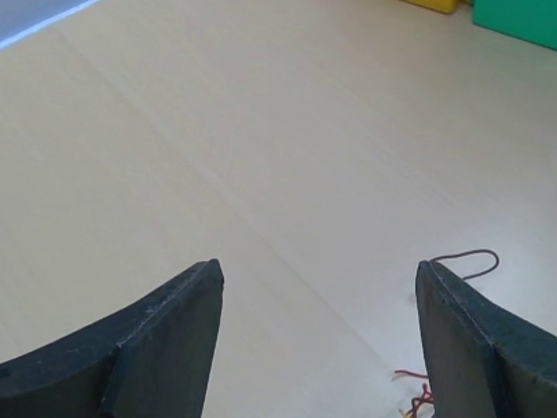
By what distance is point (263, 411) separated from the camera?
30.8 centimetres

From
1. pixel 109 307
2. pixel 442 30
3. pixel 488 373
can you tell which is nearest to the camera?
pixel 488 373

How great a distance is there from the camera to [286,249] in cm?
36.1

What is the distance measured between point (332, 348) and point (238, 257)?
8.7 cm

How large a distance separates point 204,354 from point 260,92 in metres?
0.332

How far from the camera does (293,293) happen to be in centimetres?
34.4

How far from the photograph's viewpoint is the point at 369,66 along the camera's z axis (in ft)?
1.452

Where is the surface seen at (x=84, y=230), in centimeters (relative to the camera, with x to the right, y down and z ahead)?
(-13.2, 1.5, 38.4)

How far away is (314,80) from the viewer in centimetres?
43.9

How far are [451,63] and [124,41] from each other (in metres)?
0.282

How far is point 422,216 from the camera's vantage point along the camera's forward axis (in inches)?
14.32

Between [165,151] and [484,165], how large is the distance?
0.237 meters

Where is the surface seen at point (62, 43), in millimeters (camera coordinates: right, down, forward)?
(-186, -144, 488)

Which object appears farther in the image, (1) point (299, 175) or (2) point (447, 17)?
(2) point (447, 17)

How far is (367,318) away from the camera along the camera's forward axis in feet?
1.084

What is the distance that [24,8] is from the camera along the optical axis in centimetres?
49.2

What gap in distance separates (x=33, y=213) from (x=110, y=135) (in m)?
0.080

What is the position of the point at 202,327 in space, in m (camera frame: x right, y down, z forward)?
(-0.017, 0.028, 0.129)

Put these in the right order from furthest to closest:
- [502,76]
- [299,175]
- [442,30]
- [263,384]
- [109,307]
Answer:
[442,30], [502,76], [299,175], [109,307], [263,384]

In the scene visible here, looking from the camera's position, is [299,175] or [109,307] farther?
[299,175]

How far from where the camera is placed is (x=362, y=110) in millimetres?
418

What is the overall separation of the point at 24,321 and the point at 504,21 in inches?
16.71
